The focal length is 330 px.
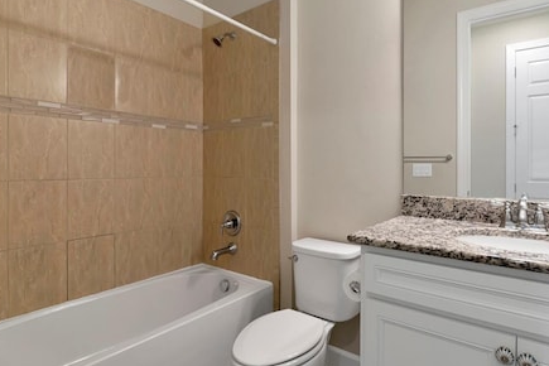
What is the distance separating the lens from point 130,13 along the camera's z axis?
2.00 m

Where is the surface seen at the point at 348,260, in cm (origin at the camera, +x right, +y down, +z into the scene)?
(36, 37, 154)

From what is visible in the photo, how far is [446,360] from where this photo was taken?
88 centimetres

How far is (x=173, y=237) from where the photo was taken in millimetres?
2252

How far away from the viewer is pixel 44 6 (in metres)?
1.69

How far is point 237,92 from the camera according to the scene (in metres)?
2.13

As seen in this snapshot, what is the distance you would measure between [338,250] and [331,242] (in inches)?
5.5

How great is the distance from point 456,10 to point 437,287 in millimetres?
1183

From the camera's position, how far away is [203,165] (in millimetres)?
2402

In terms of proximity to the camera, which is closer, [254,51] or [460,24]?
[460,24]

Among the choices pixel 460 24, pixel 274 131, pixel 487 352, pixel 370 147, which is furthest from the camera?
pixel 274 131

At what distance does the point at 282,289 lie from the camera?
197 centimetres

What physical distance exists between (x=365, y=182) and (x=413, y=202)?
10.8 inches

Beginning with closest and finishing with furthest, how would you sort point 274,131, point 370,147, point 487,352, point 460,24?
point 487,352, point 460,24, point 370,147, point 274,131

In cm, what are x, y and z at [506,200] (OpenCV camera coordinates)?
(93, 7, 122)

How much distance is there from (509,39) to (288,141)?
1.13 meters

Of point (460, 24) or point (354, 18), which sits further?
point (354, 18)

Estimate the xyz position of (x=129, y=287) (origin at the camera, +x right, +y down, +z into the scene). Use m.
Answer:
(-0.83, 0.60, 2.01)

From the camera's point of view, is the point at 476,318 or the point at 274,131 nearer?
the point at 476,318

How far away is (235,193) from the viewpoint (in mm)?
2186

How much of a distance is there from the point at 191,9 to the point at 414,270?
2224 millimetres

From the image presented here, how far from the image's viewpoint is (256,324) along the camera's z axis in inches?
56.7

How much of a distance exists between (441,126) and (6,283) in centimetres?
211
